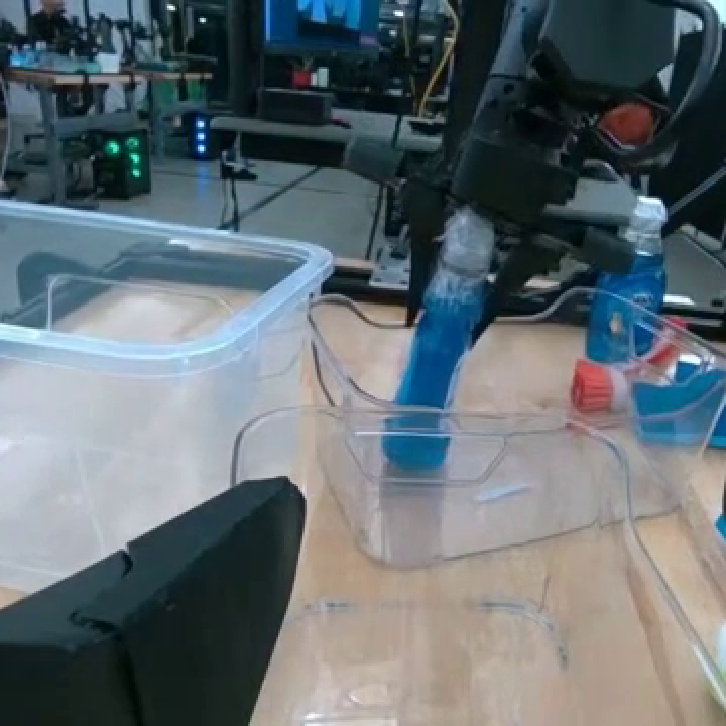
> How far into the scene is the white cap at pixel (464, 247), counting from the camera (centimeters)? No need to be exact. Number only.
34
